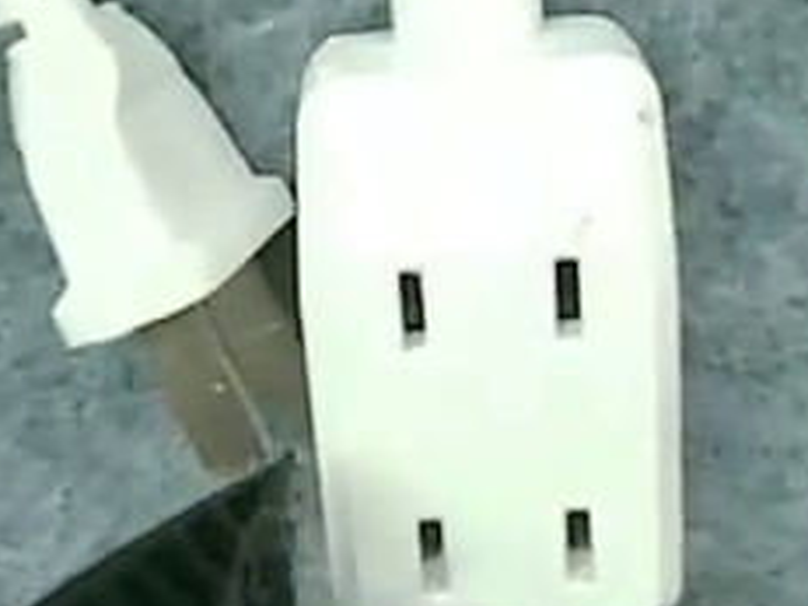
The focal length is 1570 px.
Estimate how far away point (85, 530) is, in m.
0.155
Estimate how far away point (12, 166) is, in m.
0.139
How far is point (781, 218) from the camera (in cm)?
13.7
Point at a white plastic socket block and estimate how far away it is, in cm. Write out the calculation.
Pixel: (477, 141)
Edges: (301, 298), (675, 274)
Apparent size = √((675 − 301)² + (298 − 274)²) = 375 px
Physical size ≈ 2.9 cm
Distance from the camera = focal length × physical size ÷ apparent size = 1570 × 2.9 ÷ 375 = 12.1 cm
